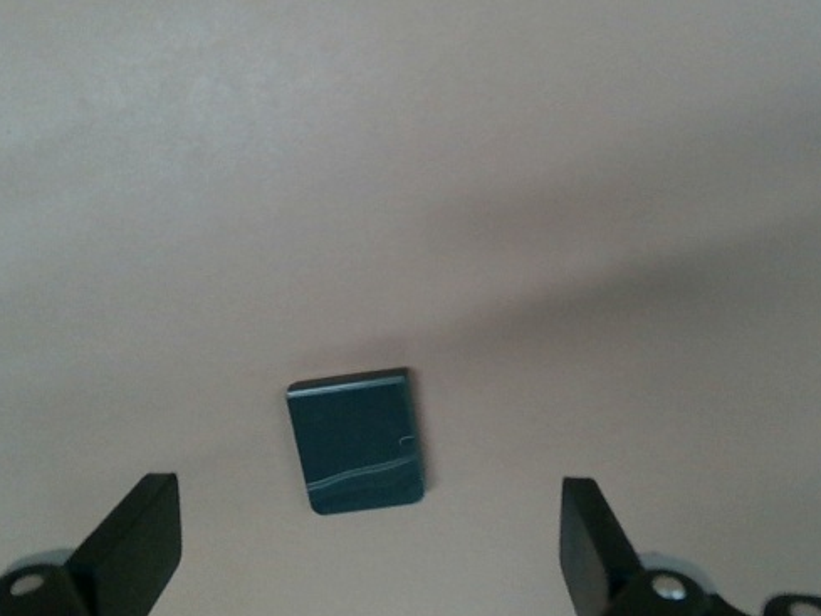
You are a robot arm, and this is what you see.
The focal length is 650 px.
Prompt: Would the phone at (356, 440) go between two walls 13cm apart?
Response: yes

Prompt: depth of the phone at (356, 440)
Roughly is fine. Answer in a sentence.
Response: The scene depth at the phone at (356, 440) is 39cm.

